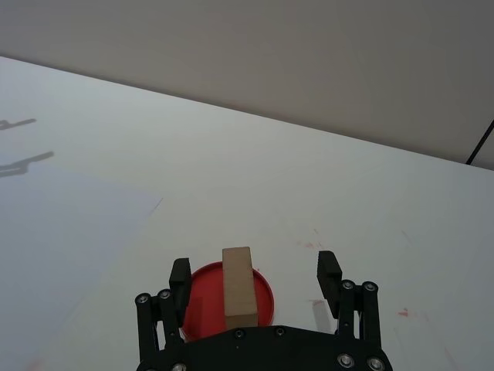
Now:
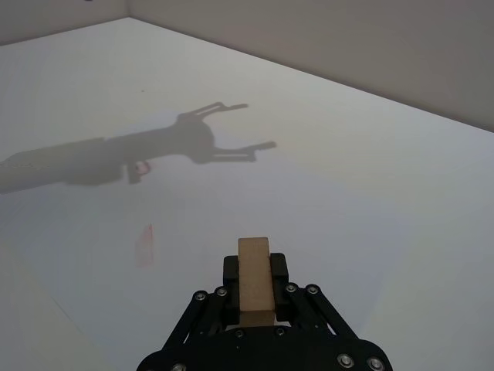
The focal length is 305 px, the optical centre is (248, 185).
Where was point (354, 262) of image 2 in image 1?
[103, 241]
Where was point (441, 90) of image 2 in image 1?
[211, 83]
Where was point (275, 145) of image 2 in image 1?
[52, 155]
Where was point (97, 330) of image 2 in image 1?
out of view
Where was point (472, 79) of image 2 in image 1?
[227, 71]
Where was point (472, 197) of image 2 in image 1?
[220, 167]
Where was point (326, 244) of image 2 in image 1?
[81, 232]
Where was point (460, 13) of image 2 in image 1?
[198, 19]
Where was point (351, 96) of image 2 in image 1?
[144, 97]
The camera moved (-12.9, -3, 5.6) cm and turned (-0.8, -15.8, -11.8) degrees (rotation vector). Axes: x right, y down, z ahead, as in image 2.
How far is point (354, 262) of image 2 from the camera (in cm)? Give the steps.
Same point in image 1: (103, 241)
Lens distortion: small
Corrected for the turn = (103, 241) rotated by (0.8, 15.8, 11.8) degrees = (189, 212)
Disparity in x = 189 − 354 = -165 px
Pixels from centre = 189 − 248 = -59 px
Depth = (focal length × move right − pixels from centre × move ahead) / disparity = (305 × (-12.9) − (-59) × 5.6) / (-165) = (-3934.5 − (-330.4)) / (-165) = -3604.1 / (-165) = 21.8 cm
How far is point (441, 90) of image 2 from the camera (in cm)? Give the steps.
Same point in image 1: (211, 83)
Lens distortion: small
Corrected for the turn = (211, 83) rotated by (0.8, 15.8, 11.8) degrees = (318, 80)
Disparity in x = 318 − 441 = -123 px
Pixels from centre = 318 − 248 = 70 px
Depth = (focal length × move right − pixels from centre × move ahead) / disparity = (305 × (-12.9) − 70 × 5.6) / (-123) = (-3934.5 − 392) / (-123) = -4326.5 / (-123) = 35.2 cm
